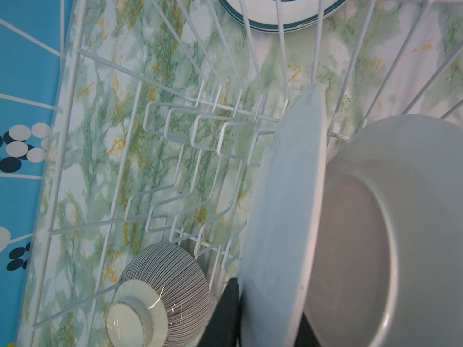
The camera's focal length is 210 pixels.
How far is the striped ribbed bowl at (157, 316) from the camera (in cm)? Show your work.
Actual span ≈ 9.7 cm
Edges: (124, 269), (188, 343)
Span in the image = √((188 − 124)² + (343 − 269)²) = 98 px
Distance from the camera = focal length × actual span ÷ span in the image = 210 × 9.7 ÷ 98 = 20.8 cm
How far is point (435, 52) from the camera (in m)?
0.192
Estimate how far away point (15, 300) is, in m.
0.391
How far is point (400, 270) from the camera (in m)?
0.086
